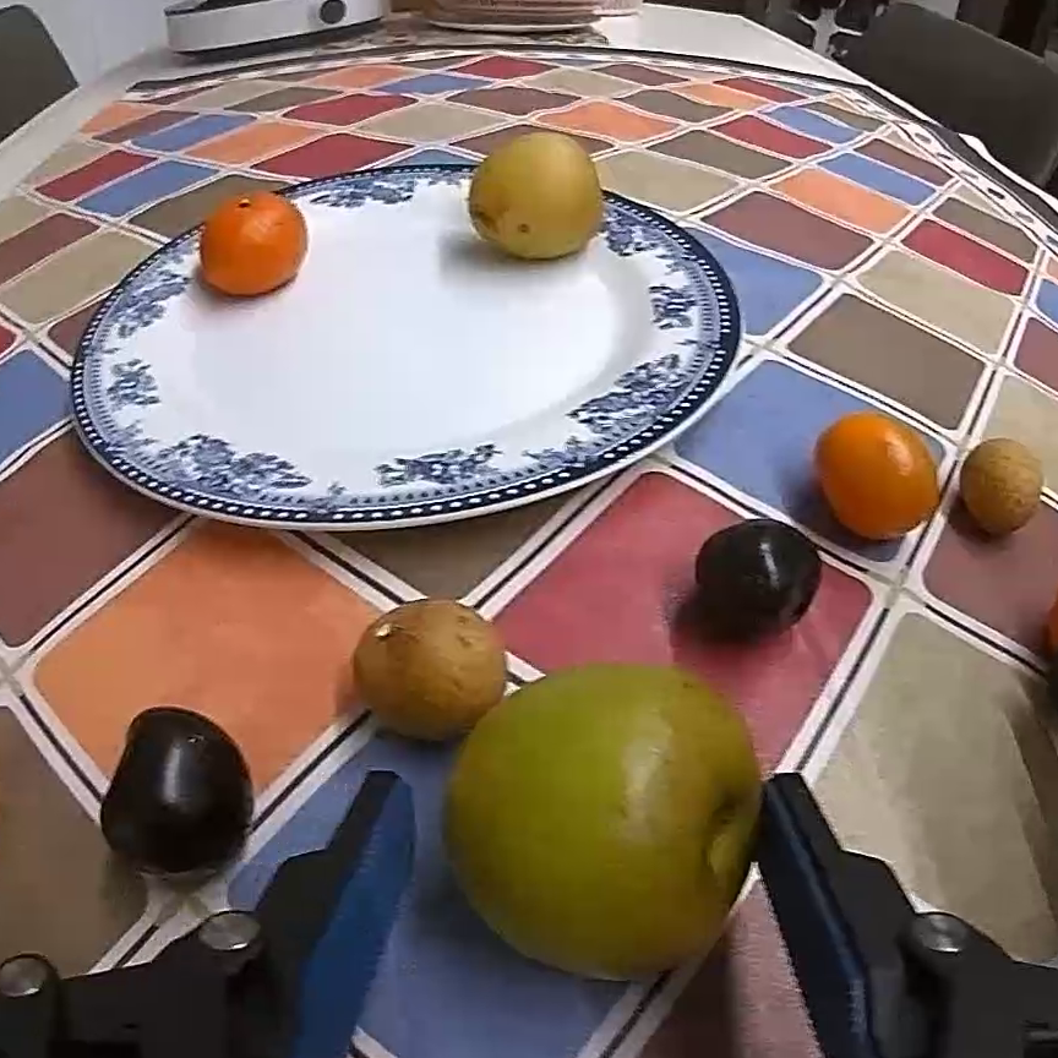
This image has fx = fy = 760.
Can the hand, opened 3 centimetres, get around the green apple @ x=607, y=795? Reply YES or NO. NO
